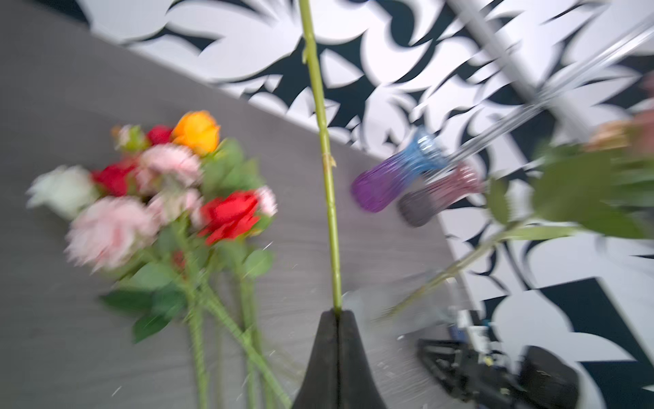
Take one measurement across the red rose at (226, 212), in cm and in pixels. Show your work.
True size ≈ 5.2 cm
Edges: (222, 198), (235, 237)
Apparent size = √((235 − 222)² + (237 − 198)²) = 41 px
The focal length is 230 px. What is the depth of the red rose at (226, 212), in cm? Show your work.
Distance from the camera = focal length × true size / apparent size = 230 × 5.2 / 41 = 29.2 cm
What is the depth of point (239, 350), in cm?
31.3
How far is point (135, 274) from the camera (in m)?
0.276
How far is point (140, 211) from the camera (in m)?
0.264
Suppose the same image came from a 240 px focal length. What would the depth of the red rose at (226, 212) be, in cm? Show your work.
Distance from the camera = focal length × true size / apparent size = 240 × 5.2 / 41 = 30.4 cm
